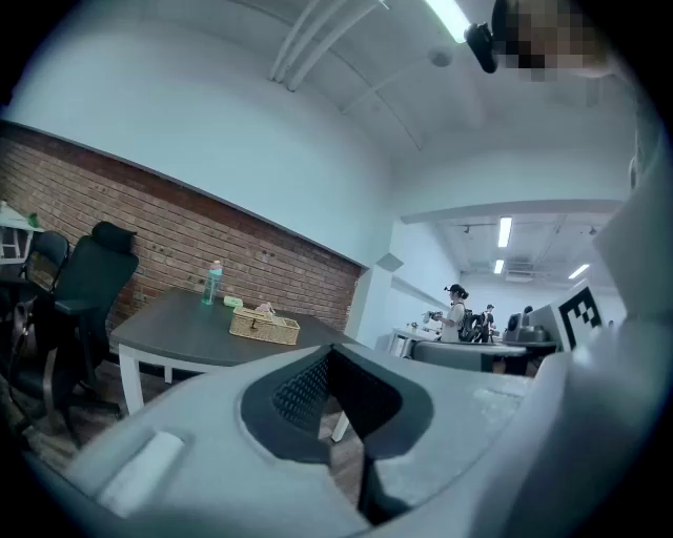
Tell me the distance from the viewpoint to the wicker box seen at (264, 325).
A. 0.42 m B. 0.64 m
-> B
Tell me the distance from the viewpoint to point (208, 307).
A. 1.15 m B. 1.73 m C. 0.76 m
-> C
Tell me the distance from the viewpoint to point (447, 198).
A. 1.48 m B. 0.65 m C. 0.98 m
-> A
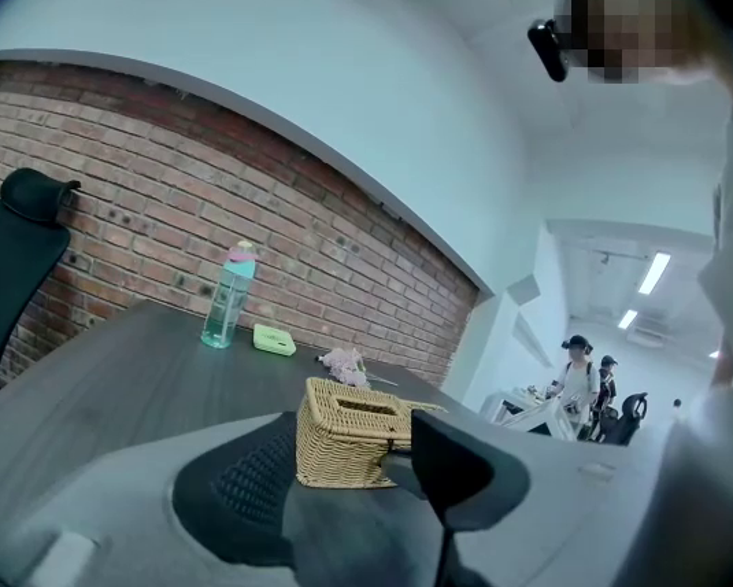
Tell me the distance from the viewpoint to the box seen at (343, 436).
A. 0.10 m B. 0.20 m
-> B
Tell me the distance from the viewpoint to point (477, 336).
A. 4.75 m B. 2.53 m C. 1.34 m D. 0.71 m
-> C
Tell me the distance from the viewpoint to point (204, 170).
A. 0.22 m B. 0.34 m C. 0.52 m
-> C
